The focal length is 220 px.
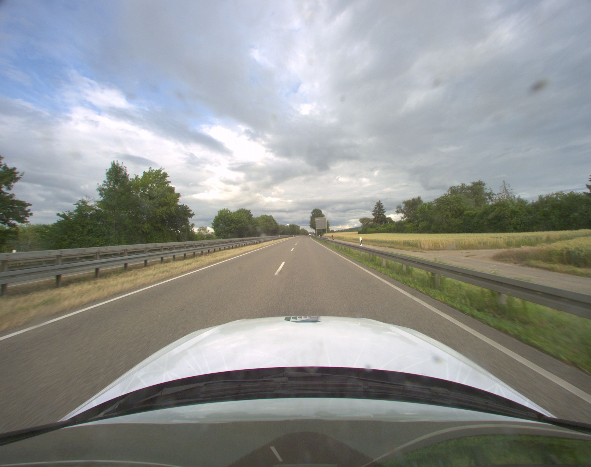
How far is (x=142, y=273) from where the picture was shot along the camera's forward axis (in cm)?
920

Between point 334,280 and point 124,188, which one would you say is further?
point 124,188

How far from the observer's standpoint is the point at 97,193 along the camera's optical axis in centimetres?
2221

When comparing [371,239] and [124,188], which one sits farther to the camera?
[371,239]

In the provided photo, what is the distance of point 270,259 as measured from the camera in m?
13.3

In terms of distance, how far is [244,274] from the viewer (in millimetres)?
8403

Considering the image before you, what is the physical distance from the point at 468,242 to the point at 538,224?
2341 cm

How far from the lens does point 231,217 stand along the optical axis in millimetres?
62579

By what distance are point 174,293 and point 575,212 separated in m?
46.4

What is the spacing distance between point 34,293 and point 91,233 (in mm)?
18676

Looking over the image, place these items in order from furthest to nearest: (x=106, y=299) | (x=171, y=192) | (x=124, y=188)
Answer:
(x=171, y=192) → (x=124, y=188) → (x=106, y=299)

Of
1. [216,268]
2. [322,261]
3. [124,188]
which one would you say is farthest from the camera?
[124,188]

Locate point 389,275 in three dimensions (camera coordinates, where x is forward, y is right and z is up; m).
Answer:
(7.82, 3.19, -1.51)

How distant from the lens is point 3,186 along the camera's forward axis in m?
14.1

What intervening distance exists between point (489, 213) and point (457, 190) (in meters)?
28.5

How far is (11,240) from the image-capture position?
51.9 ft

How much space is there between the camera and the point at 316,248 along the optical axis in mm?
22217

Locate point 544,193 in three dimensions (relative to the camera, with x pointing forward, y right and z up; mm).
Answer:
(34529, 38170, 5920)

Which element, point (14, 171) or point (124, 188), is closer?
point (14, 171)

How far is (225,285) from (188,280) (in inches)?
72.9

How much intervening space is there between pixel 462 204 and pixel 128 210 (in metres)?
70.6

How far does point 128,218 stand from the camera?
27085 mm

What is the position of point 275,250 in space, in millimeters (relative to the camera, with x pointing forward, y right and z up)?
(19932, -2151, -1669)
